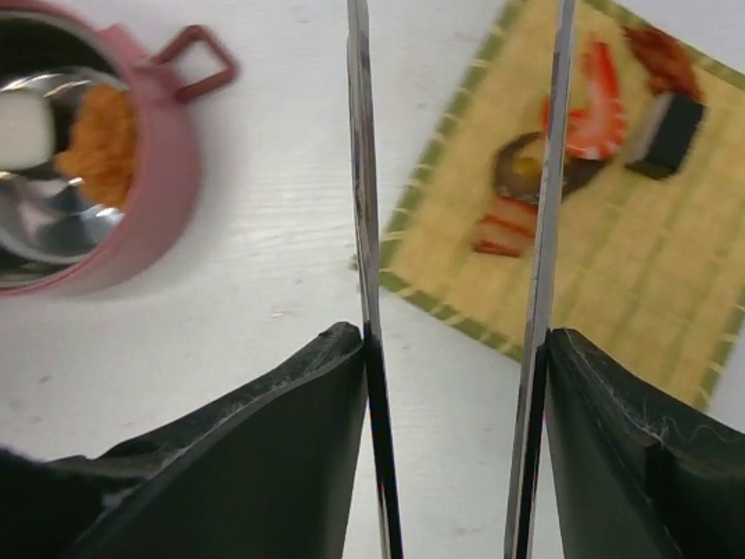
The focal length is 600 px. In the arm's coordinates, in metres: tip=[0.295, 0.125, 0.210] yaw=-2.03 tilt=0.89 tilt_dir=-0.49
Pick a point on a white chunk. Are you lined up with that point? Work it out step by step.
White chunk: at (9, 131)
Where the gripper would land if it went straight down: (443, 296)
Error right in the picture ~ -0.229 m
Error up in the picture ~ 0.086 m
Picture right, in the arm's axes = (cos(yaw), sin(yaw)) = (cos(-2.03), sin(-2.03)) = (-0.443, -0.896)
Picture up, in the arm's axes = (-sin(yaw), cos(yaw)) = (0.896, -0.443)
Move = error right * picture right + error up * picture up = -0.229 * (-0.443, -0.896) + 0.086 * (0.896, -0.443) = (0.179, 0.167) m
Goal = tip + move = (0.295, 0.125) + (0.179, 0.167) = (0.474, 0.292) m
Distance to move = sqrt(0.179**2 + 0.167**2) = 0.245 m
Lined up (within 0.02 m)? 0.245 >= 0.02, so no
